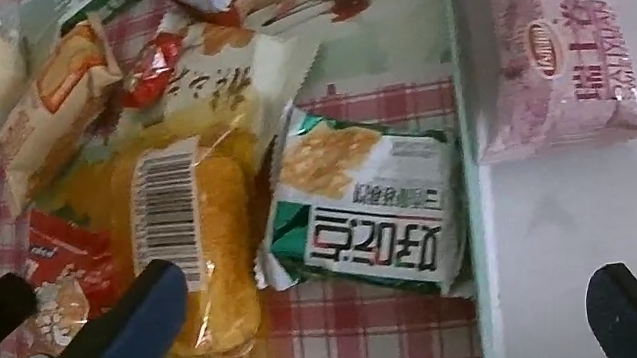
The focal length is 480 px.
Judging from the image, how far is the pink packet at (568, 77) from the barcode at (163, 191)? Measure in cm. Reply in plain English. They're about 13.5 centimetres apart.
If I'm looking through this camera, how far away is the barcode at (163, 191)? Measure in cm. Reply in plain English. Depth: 14.6 centimetres.
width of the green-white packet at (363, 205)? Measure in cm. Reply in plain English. My estimate is 6.0 centimetres.
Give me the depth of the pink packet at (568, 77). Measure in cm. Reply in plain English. Somewhere near 14.2 centimetres.
